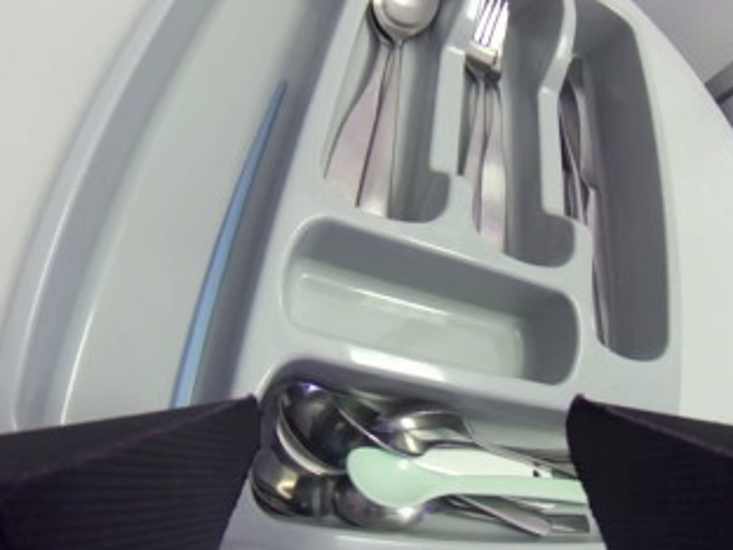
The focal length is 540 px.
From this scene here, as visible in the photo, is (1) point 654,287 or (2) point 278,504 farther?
(1) point 654,287

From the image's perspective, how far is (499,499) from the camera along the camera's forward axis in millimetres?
209

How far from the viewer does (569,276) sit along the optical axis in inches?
8.76

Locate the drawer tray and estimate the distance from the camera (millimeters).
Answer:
(92,280), 197 millimeters

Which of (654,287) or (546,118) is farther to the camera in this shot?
(546,118)

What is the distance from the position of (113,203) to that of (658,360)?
0.846ft

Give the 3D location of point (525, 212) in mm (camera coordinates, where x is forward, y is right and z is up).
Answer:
(273, 83, 33)

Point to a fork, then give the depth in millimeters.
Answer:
(485, 52), 318 millimeters

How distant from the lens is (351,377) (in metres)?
0.19

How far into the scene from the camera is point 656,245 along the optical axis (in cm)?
25.8

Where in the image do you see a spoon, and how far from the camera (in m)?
(393, 19), 0.291 m

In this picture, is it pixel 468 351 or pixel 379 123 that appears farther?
pixel 379 123

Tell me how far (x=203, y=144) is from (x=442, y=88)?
5.01 inches

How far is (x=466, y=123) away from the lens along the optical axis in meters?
0.29

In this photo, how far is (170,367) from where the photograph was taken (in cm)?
19.8

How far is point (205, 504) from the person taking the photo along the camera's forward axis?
8.2 centimetres

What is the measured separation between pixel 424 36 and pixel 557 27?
8.5 cm

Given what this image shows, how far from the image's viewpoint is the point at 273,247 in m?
0.18

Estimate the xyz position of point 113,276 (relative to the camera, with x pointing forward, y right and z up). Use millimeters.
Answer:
(203, -104, -1)

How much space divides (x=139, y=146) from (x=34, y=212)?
57 mm
